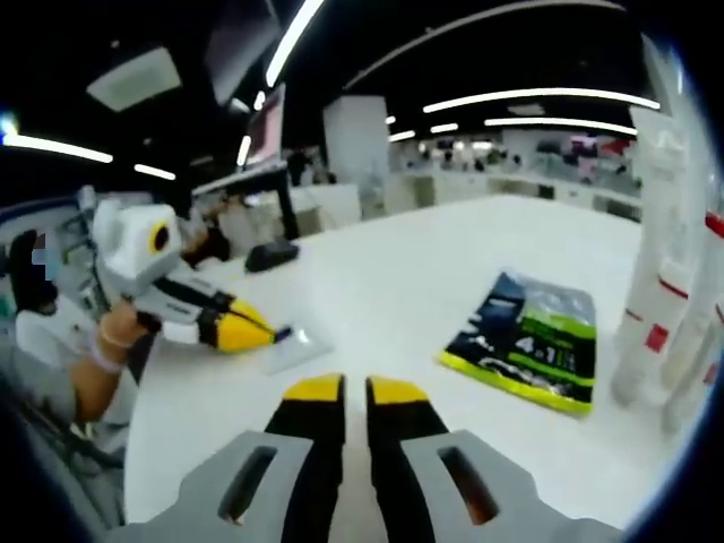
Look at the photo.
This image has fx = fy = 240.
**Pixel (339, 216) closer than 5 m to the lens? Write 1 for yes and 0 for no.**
1

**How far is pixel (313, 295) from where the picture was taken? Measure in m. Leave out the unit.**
0.277

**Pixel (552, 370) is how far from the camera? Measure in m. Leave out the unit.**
0.117

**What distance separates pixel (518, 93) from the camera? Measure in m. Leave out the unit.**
2.735

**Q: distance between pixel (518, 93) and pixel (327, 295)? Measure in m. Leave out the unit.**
5.062

